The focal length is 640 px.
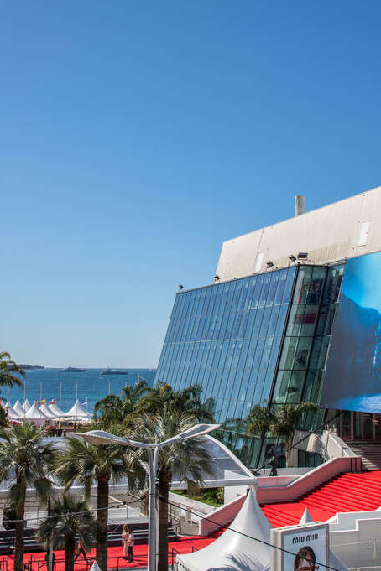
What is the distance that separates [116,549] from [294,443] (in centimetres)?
1452

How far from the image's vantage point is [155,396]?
4195cm

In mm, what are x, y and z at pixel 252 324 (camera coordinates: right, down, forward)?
(4574, 2926, 47250)

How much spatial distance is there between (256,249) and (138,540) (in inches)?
1167

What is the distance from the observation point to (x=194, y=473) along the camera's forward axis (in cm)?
2340

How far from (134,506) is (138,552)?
945 cm

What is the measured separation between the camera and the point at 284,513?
1321 inches

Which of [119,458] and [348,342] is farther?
[348,342]

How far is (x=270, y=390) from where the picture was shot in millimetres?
42038

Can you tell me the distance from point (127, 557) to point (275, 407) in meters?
15.4

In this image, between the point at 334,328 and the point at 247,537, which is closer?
the point at 247,537

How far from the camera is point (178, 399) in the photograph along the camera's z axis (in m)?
43.2

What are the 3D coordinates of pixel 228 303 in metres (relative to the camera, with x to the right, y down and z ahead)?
(3.11, 1.51, 51.91)

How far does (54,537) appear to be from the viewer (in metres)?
24.0

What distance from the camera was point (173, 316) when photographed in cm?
6216

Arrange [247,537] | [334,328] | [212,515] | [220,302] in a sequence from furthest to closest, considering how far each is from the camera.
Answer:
[220,302]
[334,328]
[212,515]
[247,537]

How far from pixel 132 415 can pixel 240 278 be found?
18.7 meters

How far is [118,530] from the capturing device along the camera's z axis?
1373 inches

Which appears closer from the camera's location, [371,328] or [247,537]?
[247,537]

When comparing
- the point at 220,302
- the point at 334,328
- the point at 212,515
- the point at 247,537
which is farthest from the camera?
the point at 220,302

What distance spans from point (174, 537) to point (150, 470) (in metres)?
16.1

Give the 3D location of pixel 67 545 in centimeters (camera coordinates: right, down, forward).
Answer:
(-468, 991, 2431)

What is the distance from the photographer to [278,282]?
45304 mm
